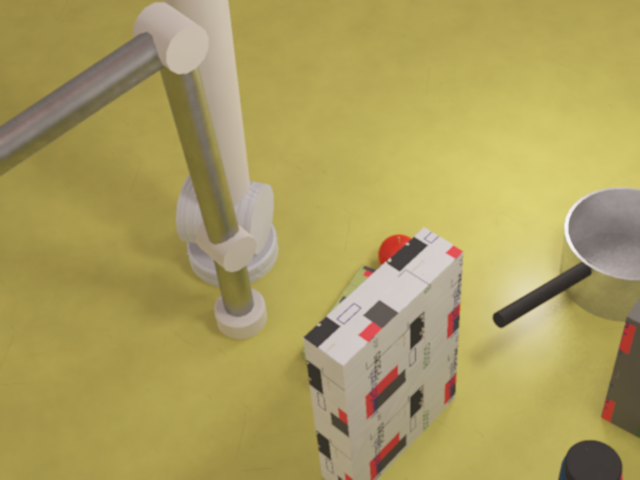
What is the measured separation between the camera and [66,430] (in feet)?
4.476

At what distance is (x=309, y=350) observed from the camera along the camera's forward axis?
3.538 feet

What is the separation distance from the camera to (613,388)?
49.72 inches

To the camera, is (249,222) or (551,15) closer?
(249,222)

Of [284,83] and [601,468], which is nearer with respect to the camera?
[601,468]

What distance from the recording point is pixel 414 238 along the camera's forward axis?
3.767 feet

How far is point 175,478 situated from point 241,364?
18.7 cm

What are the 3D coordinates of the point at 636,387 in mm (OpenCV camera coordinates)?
(381, 177, 1233)

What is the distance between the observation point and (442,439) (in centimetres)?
131.7

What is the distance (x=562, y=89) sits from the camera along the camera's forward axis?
1.744 meters

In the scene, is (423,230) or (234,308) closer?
(423,230)

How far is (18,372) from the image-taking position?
4.699 feet

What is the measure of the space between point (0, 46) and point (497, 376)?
1149 mm

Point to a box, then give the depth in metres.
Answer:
[386, 359], 1.119 metres

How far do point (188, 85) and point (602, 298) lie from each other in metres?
0.648

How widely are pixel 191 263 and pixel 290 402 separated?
27.9 cm

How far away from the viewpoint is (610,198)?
146.8 centimetres

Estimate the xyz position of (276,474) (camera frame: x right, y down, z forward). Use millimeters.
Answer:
(-55, 297, 1300)
